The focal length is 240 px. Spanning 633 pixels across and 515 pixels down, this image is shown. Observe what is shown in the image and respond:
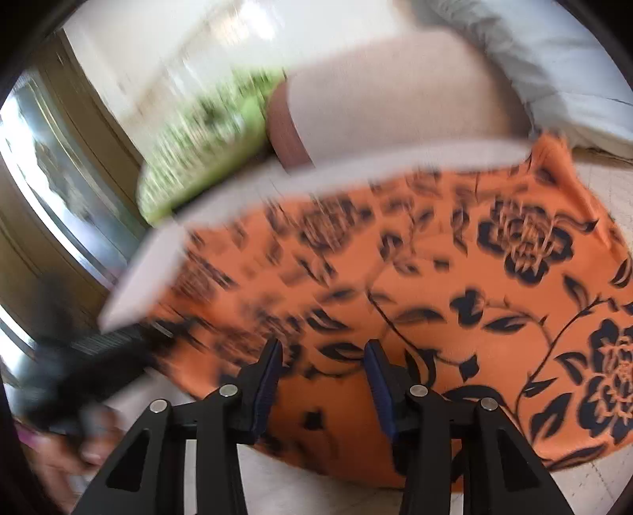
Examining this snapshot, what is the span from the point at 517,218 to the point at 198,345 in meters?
0.27

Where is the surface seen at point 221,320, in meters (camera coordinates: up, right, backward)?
(-0.038, -0.091, -0.208)

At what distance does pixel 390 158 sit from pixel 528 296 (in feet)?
1.00

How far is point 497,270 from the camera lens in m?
0.13

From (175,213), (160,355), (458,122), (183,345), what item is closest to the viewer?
(160,355)

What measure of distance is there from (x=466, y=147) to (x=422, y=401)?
14.45 inches

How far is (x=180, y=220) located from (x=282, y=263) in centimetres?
53.8

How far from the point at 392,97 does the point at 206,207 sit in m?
0.48

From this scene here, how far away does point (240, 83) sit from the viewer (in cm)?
43.0

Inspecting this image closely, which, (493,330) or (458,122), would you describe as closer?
(493,330)

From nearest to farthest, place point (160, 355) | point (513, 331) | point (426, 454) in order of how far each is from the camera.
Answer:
1. point (426, 454)
2. point (513, 331)
3. point (160, 355)

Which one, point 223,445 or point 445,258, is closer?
point 223,445

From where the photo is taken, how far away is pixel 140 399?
212 mm

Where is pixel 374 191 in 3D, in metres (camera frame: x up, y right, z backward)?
(0.086, 0.053, -0.225)

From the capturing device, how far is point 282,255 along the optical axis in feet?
0.75

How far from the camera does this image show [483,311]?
4.82 inches

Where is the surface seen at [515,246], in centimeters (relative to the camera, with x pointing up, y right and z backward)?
(2.3, 13.7, -13.1)

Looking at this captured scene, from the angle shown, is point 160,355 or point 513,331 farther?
point 160,355

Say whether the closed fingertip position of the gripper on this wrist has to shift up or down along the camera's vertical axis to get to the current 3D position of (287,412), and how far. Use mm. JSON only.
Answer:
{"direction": "down", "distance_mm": 39}

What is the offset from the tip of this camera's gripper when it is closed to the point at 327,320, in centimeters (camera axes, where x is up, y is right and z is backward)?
(0.9, 0.4, -3.1)

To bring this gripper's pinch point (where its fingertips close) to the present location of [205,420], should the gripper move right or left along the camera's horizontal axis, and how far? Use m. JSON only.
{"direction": "left", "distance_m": 0.036}

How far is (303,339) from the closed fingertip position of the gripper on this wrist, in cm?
2.9

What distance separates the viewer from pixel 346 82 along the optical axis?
12.95 inches

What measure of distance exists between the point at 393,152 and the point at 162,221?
69.7 cm

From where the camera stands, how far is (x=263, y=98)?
1.485ft

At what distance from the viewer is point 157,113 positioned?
73.8 cm

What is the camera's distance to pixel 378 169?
0.32 m
